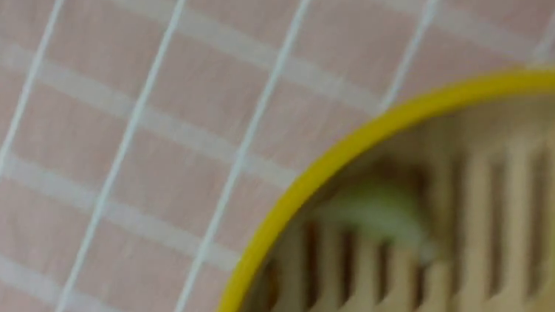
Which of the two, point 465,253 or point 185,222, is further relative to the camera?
point 185,222

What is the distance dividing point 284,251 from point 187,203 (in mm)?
59

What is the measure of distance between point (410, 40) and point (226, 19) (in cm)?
7.7

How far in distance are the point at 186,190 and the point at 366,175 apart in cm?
8.3

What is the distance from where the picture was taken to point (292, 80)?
0.284 meters

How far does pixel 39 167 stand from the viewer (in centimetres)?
30.5

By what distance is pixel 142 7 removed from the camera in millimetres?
296

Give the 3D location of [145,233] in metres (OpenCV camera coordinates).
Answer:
(-0.057, 0.034, 0.296)

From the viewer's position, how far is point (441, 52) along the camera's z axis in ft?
0.893

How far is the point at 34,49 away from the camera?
30.5cm

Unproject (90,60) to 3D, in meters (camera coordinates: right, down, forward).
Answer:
(-0.079, -0.040, 0.300)

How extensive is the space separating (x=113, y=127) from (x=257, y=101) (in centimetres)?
6.4

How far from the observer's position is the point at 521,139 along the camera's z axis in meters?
0.245

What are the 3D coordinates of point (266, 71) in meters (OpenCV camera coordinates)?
(-0.004, -0.035, 0.286)

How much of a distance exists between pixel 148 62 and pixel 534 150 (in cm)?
16.3

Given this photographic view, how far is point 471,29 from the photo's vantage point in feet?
0.885

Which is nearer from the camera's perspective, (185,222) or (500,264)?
(500,264)

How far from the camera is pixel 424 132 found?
252 millimetres

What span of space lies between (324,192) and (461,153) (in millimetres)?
55

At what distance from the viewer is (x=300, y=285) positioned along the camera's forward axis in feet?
0.844
